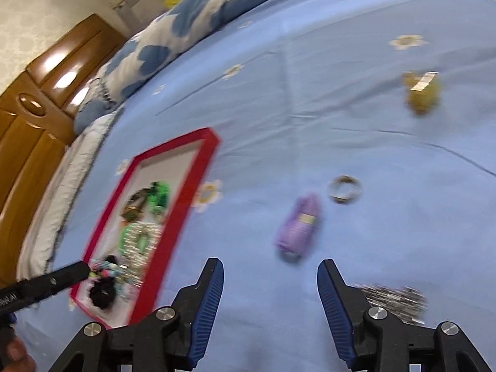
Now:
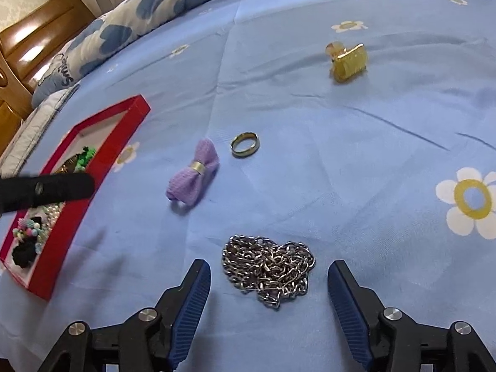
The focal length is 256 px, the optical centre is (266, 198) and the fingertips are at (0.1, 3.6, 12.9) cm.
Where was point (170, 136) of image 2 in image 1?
[256, 175]
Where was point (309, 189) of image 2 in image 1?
[413, 236]
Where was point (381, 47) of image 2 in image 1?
[445, 68]
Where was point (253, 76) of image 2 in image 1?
[328, 105]
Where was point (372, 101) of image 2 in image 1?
[453, 137]
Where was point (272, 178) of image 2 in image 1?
[378, 226]
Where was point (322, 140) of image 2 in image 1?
[417, 183]
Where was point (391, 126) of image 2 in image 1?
[473, 165]
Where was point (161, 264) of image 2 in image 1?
[279, 314]
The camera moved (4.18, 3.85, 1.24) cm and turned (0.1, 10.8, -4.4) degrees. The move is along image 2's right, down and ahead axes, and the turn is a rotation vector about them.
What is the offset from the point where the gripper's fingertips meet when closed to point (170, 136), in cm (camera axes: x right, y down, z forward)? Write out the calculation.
In image 1: (256, 175)
Lens distortion: too large to triangulate
Depth ≈ 25.0 cm
Right of the camera ≈ -10.1 cm
Down from the camera ≈ -6.5 cm
Offset = (right, down, depth) − fingertips = (-10.1, -6.5, 25.0) − (0.1, 3.6, 12.9) = (-10.2, -10.1, 12.1) cm
Between the fingers? no
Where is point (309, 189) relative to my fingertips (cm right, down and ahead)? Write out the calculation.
In image 1: (413, 236)
Lens distortion: too large to triangulate
Depth ≈ 15.6 cm
Right of the camera = (x − centre x) × depth ÷ focal length = (309 − 266) × 15.6 ÷ 256 = 2.6 cm
Down from the camera = (y − centre y) × depth ÷ focal length = (189 − 198) × 15.6 ÷ 256 = -0.5 cm
Offset = (right, down, depth) − fingertips = (2.6, -0.5, 15.6) − (0.1, 3.6, 12.9) = (2.5, -4.1, 2.7) cm
Between the fingers? no
